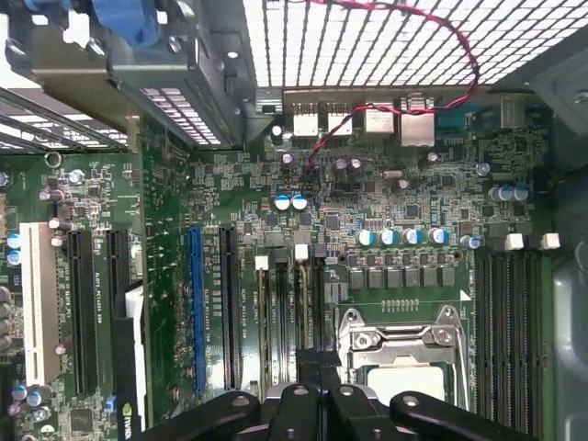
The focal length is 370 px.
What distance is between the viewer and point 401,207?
0.21 m

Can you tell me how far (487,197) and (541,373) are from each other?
0.350 feet

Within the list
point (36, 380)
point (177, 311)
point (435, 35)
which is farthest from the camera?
point (36, 380)

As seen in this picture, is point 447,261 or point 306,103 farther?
point 447,261

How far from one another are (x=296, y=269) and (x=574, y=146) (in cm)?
16.1

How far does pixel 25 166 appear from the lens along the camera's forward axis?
200 millimetres

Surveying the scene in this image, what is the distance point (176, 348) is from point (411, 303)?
12.8cm

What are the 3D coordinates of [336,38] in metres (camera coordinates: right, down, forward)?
(0.015, -0.062, 0.120)

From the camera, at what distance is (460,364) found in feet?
0.68

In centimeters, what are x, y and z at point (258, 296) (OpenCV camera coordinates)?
(-1.9, 3.9, 20.0)

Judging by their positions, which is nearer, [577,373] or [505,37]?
[505,37]

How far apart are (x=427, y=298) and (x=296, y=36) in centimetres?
15.7

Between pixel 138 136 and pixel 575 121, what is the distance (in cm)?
18.2

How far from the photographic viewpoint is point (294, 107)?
0.607ft

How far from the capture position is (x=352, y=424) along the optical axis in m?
0.09

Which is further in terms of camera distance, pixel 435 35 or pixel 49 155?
pixel 49 155

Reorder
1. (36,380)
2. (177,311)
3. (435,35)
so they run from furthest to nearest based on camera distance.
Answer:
1. (36,380)
2. (177,311)
3. (435,35)

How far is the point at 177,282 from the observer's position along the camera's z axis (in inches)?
6.60

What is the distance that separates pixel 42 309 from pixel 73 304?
1.4 cm

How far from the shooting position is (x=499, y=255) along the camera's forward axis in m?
0.20

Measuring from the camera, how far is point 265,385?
0.20m

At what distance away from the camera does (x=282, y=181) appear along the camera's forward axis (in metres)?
0.20

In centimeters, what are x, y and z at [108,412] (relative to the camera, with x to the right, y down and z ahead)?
(-10.4, 10.6, 20.4)
